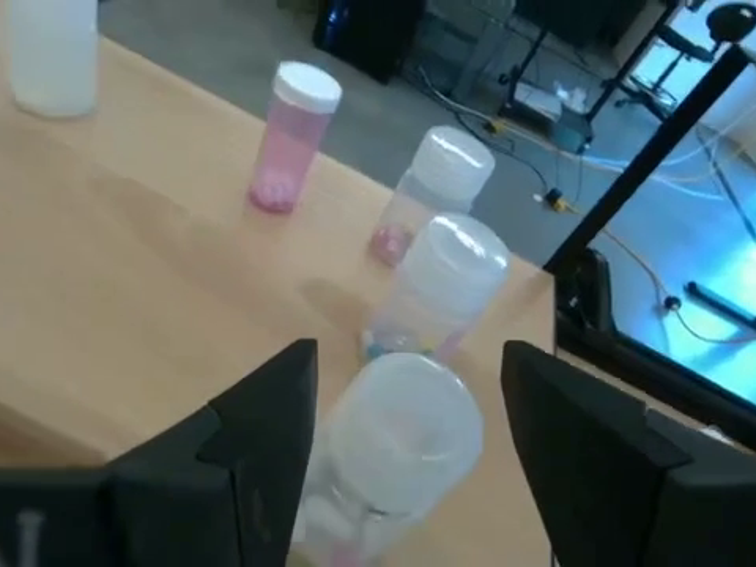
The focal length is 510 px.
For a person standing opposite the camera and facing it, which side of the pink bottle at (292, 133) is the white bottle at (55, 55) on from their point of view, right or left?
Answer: Right.
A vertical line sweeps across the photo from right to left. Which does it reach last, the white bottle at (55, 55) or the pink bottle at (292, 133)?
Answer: The white bottle.
